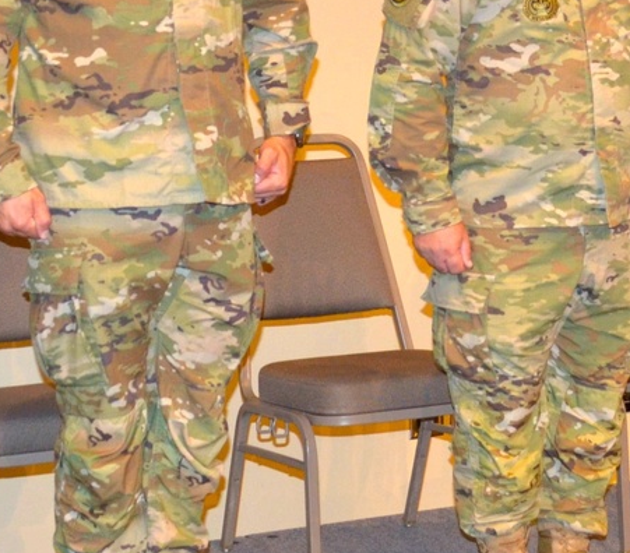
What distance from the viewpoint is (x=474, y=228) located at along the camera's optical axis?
3.09 m

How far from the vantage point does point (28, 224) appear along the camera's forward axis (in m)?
2.70

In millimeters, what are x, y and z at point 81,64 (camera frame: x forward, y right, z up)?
(2718, -392, 356)

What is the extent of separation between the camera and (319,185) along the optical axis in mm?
3989

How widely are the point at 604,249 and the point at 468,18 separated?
1.71 ft

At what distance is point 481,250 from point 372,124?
1.06ft

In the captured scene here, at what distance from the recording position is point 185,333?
2.84m

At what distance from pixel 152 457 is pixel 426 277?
160 centimetres

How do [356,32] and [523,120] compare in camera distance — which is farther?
[356,32]

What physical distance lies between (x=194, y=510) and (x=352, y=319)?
4.70ft

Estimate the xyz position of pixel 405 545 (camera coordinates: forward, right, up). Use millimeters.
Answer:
(3998, 224, -657)

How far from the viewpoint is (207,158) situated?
2752 millimetres

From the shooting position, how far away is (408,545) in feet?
13.1

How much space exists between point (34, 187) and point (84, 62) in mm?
227

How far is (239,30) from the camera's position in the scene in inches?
113

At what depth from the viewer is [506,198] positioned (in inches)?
120

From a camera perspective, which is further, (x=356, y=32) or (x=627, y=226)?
(x=356, y=32)

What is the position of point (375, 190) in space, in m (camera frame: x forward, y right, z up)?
(4.23, 0.16, 0.23)

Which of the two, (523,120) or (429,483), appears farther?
(429,483)

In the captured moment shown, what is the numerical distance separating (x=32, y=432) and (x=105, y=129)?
68 cm

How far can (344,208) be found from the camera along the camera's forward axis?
399cm
